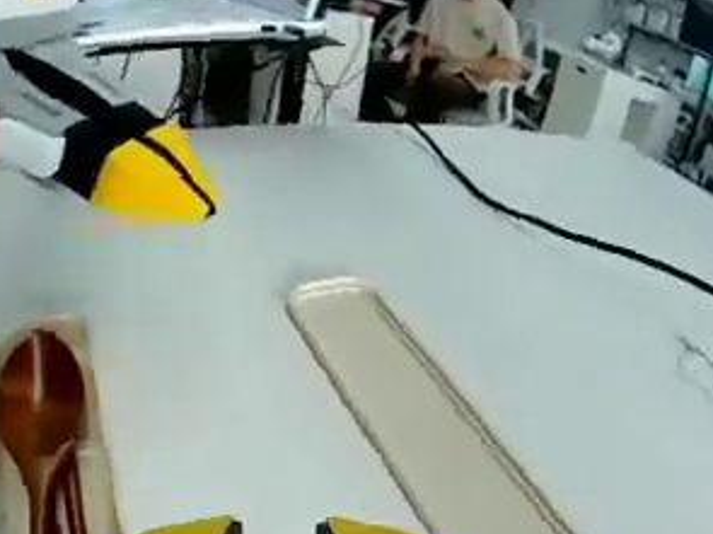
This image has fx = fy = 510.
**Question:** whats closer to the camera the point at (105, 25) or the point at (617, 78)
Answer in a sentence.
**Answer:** In this photo, of the point at (105, 25) and the point at (617, 78), the one closer to the camera is the point at (105, 25).

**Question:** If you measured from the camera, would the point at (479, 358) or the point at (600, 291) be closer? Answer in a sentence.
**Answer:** Between the point at (479, 358) and the point at (600, 291), the one closer to the camera is the point at (479, 358).

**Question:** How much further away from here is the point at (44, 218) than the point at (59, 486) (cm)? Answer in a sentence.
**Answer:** Taking the point at (59, 486) as the reference, the point at (44, 218) is farther away by 17.1 centimeters.

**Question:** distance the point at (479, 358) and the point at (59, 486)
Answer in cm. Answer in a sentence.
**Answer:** From the point at (479, 358) to the point at (59, 486) it is 22.1 centimeters.

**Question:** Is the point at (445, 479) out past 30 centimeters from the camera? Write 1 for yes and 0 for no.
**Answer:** 0

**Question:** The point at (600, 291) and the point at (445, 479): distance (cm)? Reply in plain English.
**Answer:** Straight-line distance, the point at (600, 291) to the point at (445, 479): 24.0 centimeters.

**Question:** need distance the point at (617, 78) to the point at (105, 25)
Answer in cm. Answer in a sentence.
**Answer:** The distance of the point at (617, 78) from the point at (105, 25) is about 316.0 centimeters.

